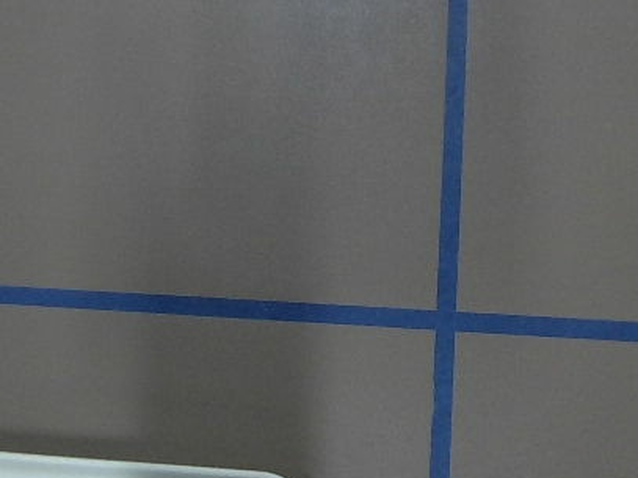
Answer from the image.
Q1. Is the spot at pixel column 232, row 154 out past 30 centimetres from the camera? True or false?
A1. true

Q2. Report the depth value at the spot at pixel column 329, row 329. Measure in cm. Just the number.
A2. 37.9

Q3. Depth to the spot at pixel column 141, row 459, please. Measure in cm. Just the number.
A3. 37.7

